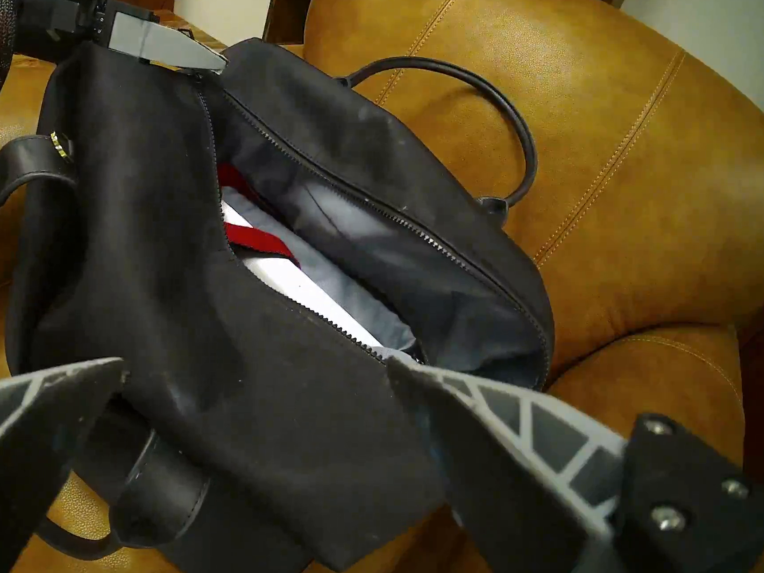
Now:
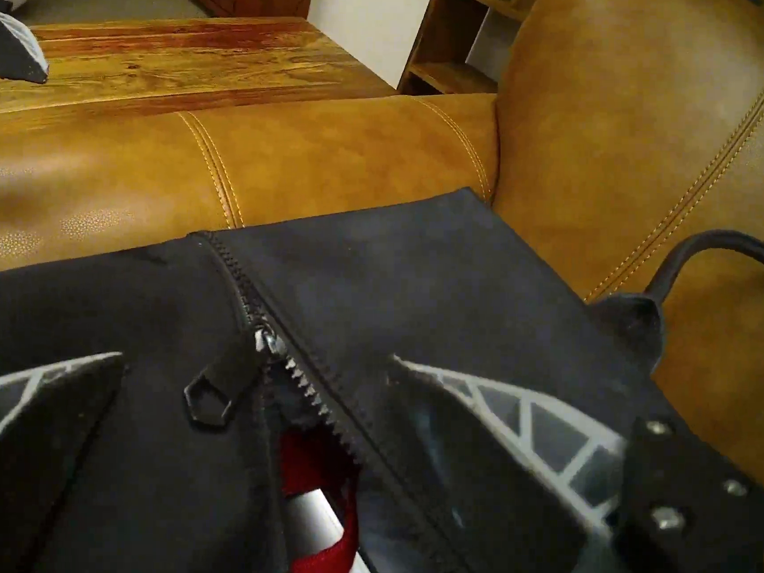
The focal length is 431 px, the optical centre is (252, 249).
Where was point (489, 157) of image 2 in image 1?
hidden
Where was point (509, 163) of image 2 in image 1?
hidden
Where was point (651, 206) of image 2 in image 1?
[383, 77]
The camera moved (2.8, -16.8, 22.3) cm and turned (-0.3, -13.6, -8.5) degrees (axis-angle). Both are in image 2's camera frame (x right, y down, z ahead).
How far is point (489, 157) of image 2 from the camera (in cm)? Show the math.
Match in image 1: hidden, so can't triangulate
Depth by eye ≈ 46.1 cm
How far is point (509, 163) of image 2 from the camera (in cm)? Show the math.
Match in image 1: hidden, so can't triangulate
Depth by eye ≈ 42.8 cm
